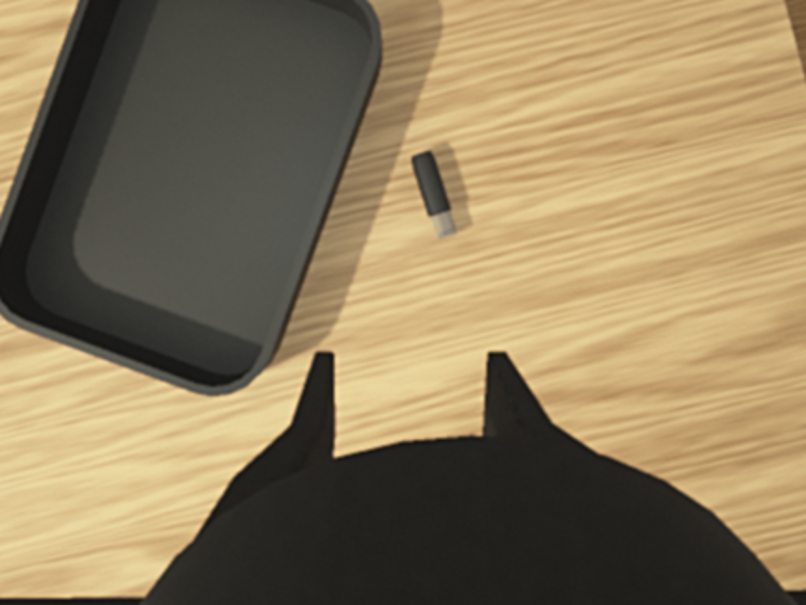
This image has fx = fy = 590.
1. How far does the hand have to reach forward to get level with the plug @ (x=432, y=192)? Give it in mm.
227 mm along the approach axis.
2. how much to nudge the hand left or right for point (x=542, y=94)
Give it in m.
For point (x=542, y=94): 0.100 m right.
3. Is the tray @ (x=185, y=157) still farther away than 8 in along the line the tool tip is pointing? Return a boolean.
True
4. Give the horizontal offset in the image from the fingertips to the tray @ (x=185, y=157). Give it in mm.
Just about 125 mm left.
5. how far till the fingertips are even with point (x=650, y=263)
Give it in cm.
22.6 cm.
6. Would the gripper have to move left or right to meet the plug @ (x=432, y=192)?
Right, that's it.
